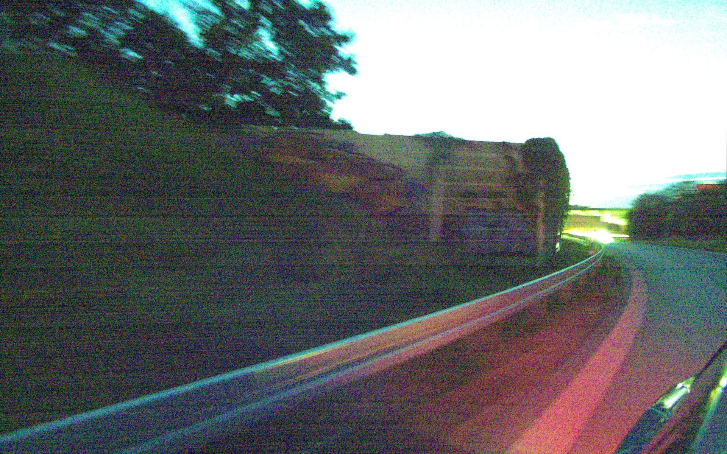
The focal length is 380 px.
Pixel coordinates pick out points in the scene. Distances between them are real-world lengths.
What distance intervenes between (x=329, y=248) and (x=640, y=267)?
12.5 metres

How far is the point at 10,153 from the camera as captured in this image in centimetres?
577

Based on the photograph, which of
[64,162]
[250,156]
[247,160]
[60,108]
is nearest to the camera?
[64,162]

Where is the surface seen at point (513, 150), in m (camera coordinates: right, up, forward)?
(5.40, 2.42, 13.13)

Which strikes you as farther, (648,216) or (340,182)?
(648,216)

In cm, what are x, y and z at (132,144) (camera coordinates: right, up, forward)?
(-432, 144, 720)

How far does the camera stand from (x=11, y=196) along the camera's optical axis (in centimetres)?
513

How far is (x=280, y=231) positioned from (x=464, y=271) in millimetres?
4057

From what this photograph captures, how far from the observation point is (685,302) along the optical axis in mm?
7315

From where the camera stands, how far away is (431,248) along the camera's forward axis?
912 cm

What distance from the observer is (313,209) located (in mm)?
8426

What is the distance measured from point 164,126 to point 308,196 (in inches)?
161

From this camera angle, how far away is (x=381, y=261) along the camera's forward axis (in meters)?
6.80

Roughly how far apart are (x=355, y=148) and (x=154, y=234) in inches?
300

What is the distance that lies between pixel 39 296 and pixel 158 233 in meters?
1.76

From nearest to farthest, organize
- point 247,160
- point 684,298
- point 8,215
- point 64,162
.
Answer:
point 8,215 → point 64,162 → point 684,298 → point 247,160

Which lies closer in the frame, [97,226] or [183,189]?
[97,226]

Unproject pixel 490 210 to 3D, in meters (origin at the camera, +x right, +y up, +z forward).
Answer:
(4.59, 0.42, 13.04)

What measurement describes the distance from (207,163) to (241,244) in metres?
3.16

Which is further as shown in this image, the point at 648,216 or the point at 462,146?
the point at 648,216

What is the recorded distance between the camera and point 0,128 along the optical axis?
243 inches

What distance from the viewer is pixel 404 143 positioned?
1235 centimetres

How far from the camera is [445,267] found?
8.30 metres
